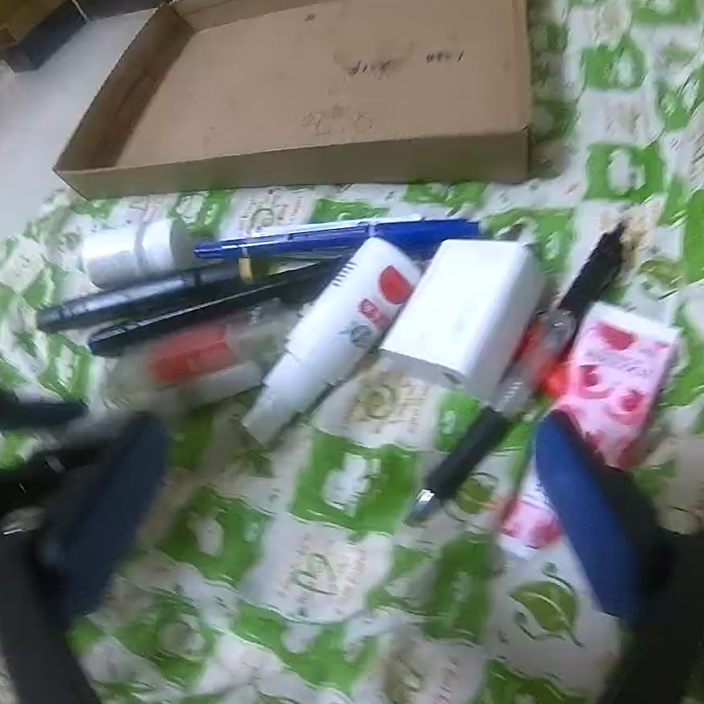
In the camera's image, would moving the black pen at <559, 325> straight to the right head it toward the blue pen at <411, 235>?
no
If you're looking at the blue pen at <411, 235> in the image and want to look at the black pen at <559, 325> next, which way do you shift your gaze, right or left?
right
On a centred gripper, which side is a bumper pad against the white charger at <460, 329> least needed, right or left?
left
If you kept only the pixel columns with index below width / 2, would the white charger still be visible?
no
